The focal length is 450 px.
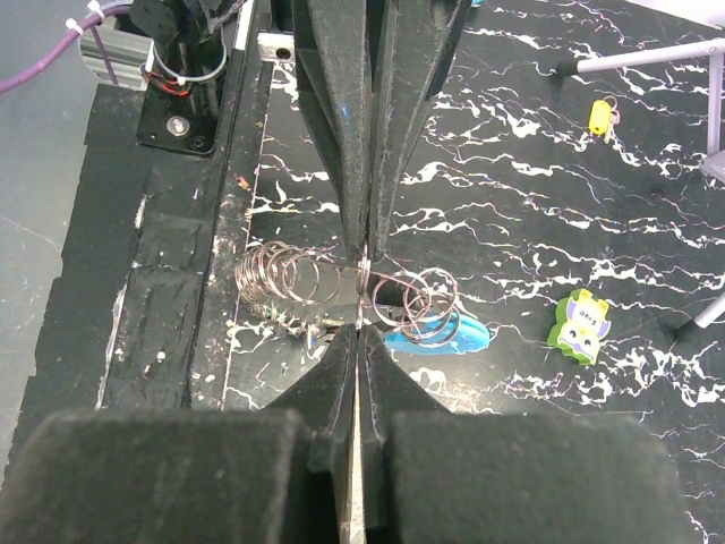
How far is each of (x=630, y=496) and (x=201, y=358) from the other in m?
0.40

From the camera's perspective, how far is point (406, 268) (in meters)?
0.45

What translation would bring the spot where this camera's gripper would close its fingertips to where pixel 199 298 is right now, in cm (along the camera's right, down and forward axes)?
(-14.5, 0.0, 25.0)

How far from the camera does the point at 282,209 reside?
1.408 feet

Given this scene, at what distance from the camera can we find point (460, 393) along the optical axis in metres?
0.43

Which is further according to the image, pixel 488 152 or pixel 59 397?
pixel 488 152

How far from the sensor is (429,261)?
1.488ft

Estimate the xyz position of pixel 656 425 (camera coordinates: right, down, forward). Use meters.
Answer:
(0.316, 0.161, 0.474)

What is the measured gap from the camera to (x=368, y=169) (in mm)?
142

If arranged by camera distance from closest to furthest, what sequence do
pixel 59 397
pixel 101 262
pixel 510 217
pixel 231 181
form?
1. pixel 59 397
2. pixel 101 262
3. pixel 231 181
4. pixel 510 217

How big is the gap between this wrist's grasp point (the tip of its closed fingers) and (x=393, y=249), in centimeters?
30.4

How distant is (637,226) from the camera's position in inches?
20.75

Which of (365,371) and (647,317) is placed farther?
(647,317)

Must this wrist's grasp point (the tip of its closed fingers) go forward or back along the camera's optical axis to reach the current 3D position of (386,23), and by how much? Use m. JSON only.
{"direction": "back", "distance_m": 0.024}

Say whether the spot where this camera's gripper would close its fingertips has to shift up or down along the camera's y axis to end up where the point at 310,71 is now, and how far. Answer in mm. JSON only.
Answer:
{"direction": "up", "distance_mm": 91}

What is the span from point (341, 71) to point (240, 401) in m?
0.32

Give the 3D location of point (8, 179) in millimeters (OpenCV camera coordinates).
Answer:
(-306, -84, 379)

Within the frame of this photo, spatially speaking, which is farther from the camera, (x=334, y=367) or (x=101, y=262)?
(x=101, y=262)

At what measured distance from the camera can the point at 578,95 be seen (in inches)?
21.66

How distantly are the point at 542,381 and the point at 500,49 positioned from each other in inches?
15.51

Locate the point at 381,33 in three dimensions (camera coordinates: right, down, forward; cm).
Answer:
(0.5, -7.3, 13.2)

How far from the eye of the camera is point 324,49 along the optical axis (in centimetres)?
12.6

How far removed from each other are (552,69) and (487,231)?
0.24 m

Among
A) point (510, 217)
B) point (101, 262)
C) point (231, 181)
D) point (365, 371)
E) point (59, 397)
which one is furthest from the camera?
point (510, 217)

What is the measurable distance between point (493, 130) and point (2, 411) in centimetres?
53.5

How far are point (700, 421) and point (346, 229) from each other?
21.19 inches

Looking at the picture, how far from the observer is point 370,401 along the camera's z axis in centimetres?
8.3
